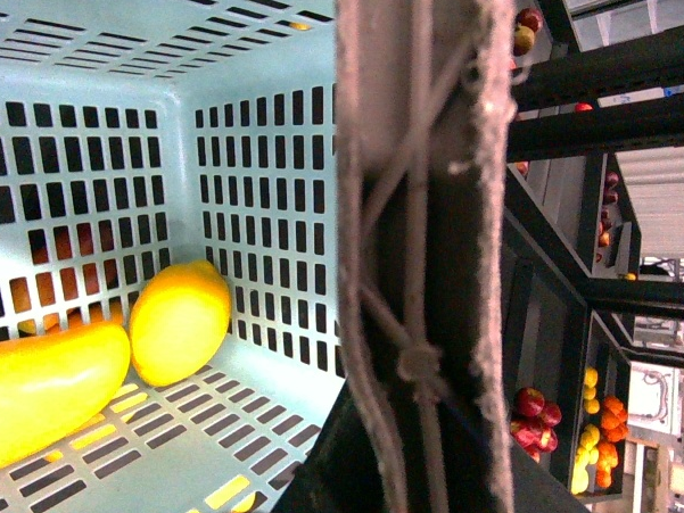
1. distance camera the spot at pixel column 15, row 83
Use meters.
about 0.240 m
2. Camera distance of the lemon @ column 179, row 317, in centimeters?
about 29.5 cm
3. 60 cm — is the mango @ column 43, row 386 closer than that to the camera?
yes
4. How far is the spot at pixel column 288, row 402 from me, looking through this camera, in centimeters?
about 30.4 cm
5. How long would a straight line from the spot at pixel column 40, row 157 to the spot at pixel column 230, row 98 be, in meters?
about 0.112 m
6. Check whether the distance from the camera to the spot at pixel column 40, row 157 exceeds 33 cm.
no
